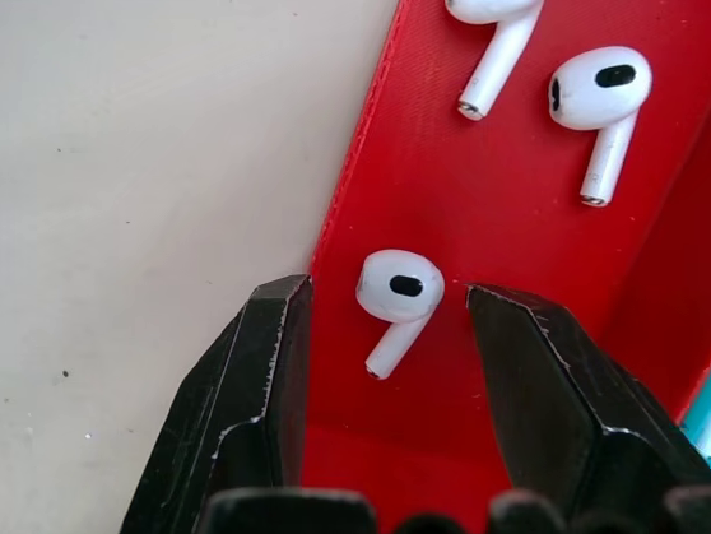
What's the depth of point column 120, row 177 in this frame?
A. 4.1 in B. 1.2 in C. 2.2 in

A

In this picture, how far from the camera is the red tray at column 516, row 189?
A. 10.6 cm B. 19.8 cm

A

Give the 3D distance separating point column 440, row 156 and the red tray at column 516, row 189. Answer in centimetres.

1.8 cm

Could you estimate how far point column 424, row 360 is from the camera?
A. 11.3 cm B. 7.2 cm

A

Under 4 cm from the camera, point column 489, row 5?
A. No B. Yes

A

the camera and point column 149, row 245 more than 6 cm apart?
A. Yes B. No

A

